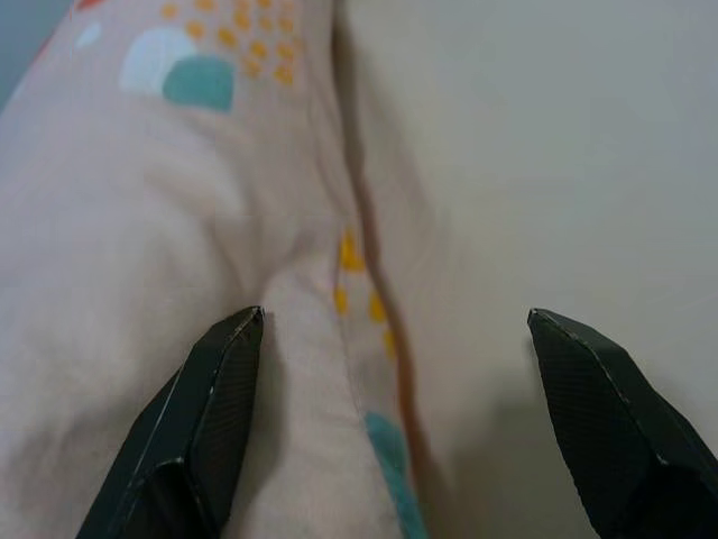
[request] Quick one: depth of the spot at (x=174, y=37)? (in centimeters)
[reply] 15.2 cm, roughly.
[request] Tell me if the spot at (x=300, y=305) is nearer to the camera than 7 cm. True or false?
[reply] false
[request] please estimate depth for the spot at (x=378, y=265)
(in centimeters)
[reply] It's 18.0 cm away.
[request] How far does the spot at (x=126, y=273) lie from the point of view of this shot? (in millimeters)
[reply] Approximately 97 mm.
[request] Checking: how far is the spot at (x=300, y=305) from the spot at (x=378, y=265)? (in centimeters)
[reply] approx 6.6 cm
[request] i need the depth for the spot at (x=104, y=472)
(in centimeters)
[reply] I'd say 8.0 cm.
